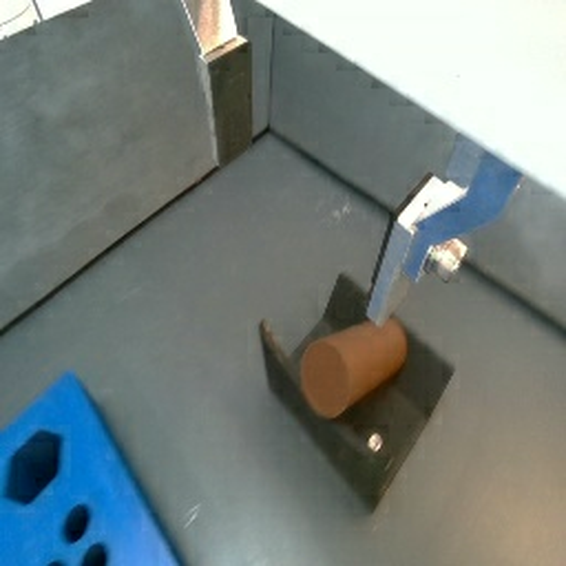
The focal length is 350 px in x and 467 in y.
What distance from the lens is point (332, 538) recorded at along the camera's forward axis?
26.0 centimetres

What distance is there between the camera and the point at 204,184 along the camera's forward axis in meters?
0.493

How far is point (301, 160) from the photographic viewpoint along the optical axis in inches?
19.83

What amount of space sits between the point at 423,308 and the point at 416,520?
0.518 ft

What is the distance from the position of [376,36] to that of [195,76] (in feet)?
1.538

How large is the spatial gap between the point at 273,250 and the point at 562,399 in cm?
29.8

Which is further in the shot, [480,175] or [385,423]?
[385,423]

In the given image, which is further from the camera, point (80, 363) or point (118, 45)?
point (118, 45)

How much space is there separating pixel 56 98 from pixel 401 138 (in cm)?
41.6

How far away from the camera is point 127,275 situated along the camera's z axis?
418 mm

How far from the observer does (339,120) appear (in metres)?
0.468

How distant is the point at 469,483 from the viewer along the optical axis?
27.1 cm

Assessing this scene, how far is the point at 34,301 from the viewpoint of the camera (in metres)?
0.398

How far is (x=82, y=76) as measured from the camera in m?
0.422

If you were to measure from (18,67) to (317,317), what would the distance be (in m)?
0.400

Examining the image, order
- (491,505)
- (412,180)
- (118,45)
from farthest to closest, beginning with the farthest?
(118,45) > (412,180) > (491,505)

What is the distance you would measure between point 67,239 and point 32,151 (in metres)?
0.084

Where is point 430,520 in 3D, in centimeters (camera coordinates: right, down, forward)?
(11.7, 13.4, 26.0)

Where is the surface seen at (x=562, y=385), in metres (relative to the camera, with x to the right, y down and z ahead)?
(0.253, 0.067, 0.303)

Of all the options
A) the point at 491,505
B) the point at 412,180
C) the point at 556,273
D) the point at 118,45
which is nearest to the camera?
the point at 491,505

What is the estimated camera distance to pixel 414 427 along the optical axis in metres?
0.289

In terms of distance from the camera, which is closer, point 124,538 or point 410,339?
point 124,538

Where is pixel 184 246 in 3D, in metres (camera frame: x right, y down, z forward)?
(-0.115, -0.037, 0.435)
